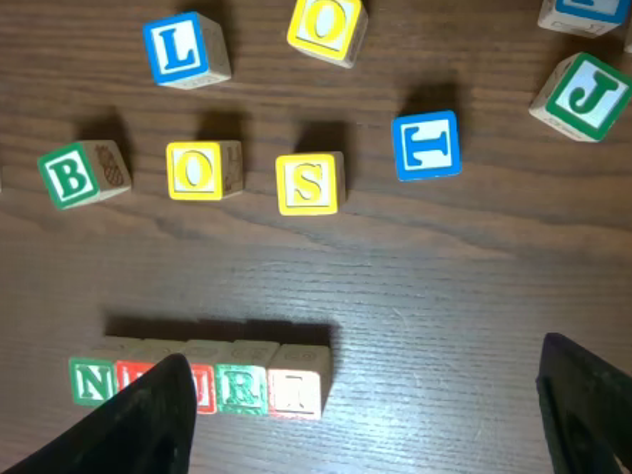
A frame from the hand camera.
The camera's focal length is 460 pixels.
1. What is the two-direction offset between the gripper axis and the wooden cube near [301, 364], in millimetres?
left by 29, down by 110
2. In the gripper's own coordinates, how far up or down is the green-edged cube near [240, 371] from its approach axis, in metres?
down by 0.114
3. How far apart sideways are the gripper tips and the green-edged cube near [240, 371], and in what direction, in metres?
left by 0.062
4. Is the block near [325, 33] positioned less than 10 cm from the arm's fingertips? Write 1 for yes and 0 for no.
0
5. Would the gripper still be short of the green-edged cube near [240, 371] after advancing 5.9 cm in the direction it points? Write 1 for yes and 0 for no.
1
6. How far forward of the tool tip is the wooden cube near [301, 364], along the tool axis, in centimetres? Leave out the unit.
12.6
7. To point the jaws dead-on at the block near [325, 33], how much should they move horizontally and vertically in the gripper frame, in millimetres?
left by 13, up by 58
